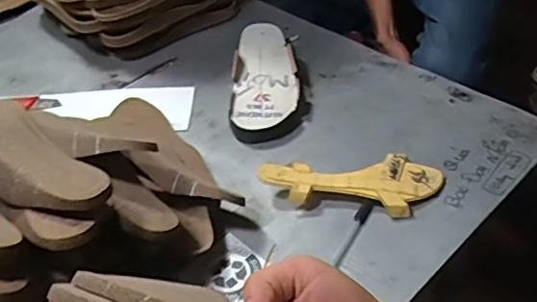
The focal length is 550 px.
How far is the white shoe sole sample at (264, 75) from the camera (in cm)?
81.6
